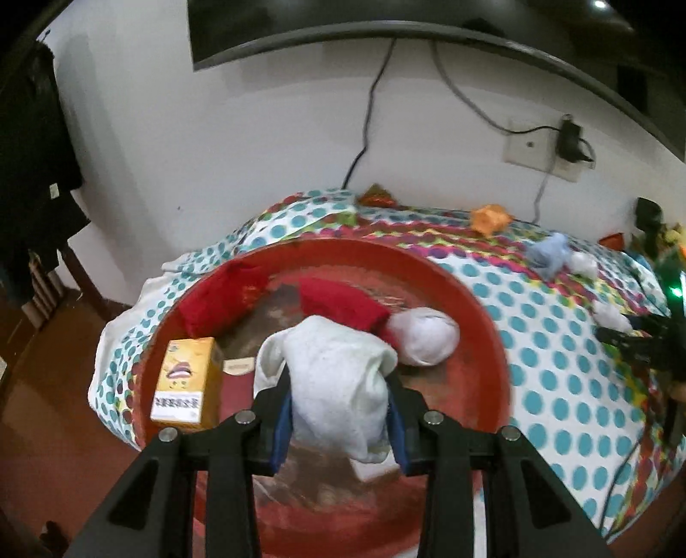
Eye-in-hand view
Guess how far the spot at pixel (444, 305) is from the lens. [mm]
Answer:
259
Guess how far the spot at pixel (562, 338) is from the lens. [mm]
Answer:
223
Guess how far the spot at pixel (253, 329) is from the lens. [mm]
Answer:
266
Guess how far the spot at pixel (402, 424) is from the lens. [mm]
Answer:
74
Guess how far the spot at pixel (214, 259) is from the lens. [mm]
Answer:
562
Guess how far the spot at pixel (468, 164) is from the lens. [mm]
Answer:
378
